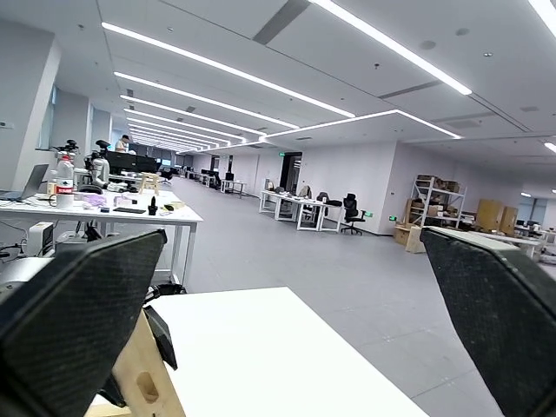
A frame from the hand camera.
- Between pixel <397, 400> and pixel <64, 365>, which is further from where the shot was taken?
= pixel <397, 400>
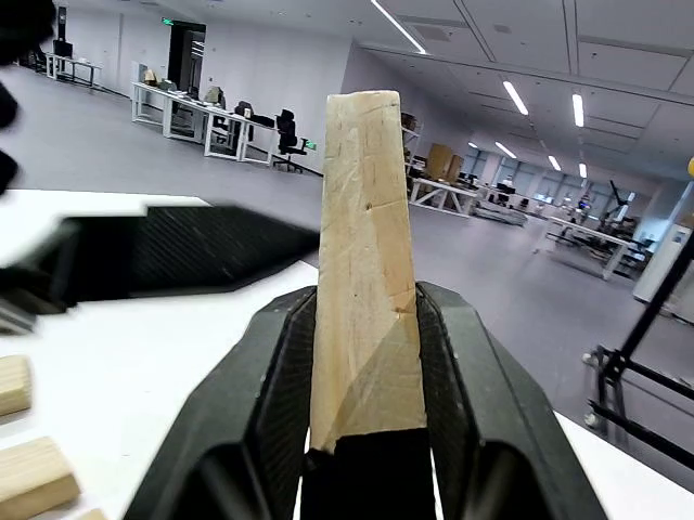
- Between pixel <74, 339> and pixel <343, 287>, which is further from where the shot was taken?
= pixel <74, 339>
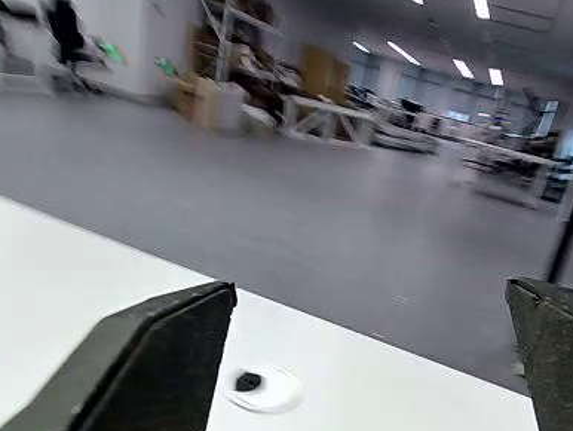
- Between pixel <263, 366> and pixel <189, 339>, which is further from where the shot was taken?
= pixel <263, 366>
